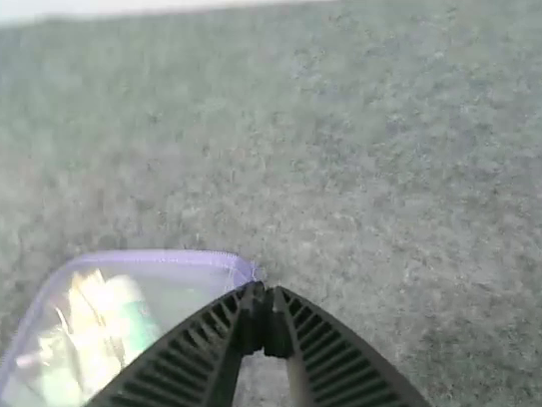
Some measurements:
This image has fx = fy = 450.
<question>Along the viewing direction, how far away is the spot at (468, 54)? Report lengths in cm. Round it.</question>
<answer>37 centimetres</answer>
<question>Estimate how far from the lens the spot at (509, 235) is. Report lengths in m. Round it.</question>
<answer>0.26 metres</answer>
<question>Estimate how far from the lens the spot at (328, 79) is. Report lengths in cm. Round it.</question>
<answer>38 centimetres</answer>
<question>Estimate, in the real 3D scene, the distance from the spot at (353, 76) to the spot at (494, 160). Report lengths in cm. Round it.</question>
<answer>14 centimetres</answer>
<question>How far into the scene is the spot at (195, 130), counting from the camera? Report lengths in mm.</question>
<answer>364 millimetres</answer>
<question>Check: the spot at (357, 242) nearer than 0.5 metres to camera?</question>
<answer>yes</answer>
